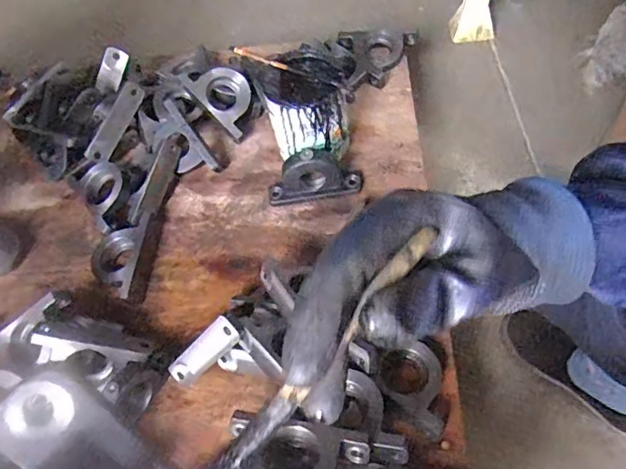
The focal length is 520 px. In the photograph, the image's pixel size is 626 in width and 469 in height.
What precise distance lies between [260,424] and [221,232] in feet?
2.152

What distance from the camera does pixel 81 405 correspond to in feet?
0.721

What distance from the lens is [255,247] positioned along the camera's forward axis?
2.668ft

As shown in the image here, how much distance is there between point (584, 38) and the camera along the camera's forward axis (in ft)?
3.318

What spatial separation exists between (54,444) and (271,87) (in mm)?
636

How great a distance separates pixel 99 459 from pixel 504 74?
1067 mm

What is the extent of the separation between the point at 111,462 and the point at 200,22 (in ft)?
4.922

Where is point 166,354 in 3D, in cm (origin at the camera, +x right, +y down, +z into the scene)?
(-20.8, 17.1, 73.5)

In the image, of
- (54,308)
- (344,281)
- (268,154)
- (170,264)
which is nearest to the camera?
(344,281)

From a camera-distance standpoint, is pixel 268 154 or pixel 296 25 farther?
pixel 296 25

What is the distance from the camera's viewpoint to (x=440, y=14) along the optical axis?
120.4 cm

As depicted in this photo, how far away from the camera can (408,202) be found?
0.238 metres

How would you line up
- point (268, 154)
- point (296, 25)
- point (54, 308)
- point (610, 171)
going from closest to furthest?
point (610, 171) < point (54, 308) < point (268, 154) < point (296, 25)

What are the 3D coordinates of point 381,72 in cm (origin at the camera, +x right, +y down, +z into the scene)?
(13.2, -31.2, 99.1)

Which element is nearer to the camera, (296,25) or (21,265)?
(21,265)

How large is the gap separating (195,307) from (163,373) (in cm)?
10.6

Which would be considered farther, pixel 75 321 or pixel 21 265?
pixel 21 265

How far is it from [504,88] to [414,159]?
320 mm

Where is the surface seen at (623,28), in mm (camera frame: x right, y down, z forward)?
(489, -324, 813)

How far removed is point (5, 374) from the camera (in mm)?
682

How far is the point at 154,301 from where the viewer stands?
79.5 cm

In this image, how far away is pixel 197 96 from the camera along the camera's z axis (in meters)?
0.892

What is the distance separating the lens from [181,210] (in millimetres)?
882
